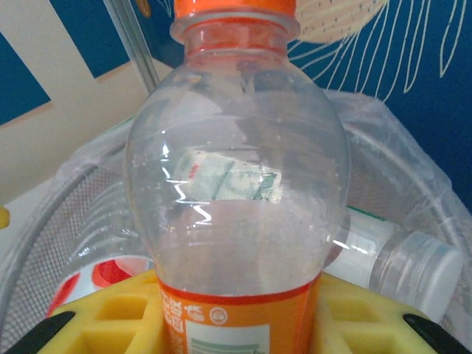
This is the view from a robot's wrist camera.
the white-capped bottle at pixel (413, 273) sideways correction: Right by 7.7 cm
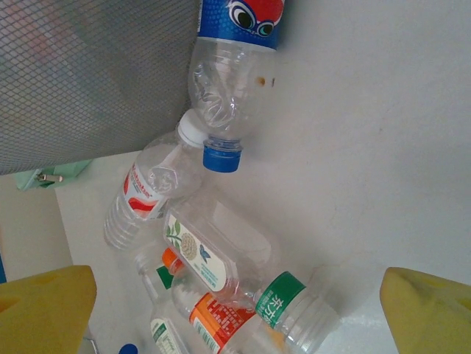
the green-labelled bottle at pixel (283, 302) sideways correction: Right by 3.2 cm
